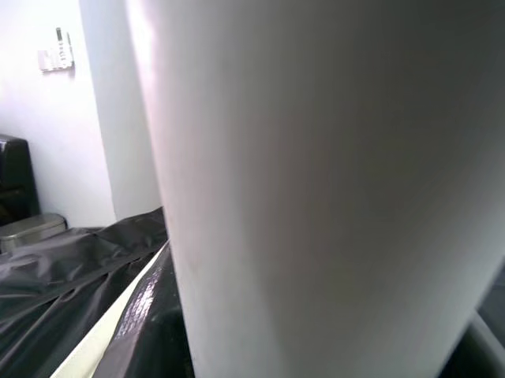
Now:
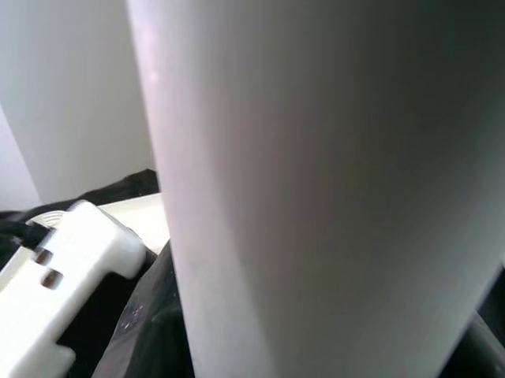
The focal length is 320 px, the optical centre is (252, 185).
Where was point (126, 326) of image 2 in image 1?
on the gripper
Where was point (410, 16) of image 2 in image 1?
on the gripper
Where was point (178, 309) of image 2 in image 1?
on the gripper
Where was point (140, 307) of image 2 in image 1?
on the gripper
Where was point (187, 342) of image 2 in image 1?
on the gripper
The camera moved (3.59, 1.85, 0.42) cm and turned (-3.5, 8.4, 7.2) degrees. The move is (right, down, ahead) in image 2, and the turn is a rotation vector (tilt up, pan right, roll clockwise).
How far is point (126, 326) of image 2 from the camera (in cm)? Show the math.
Match in image 1: it moves with the camera, so can't triangulate
Depth ≈ 6.6 cm
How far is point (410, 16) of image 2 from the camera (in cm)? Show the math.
Match in image 1: it moves with the camera, so can't triangulate
Depth ≈ 4.0 cm
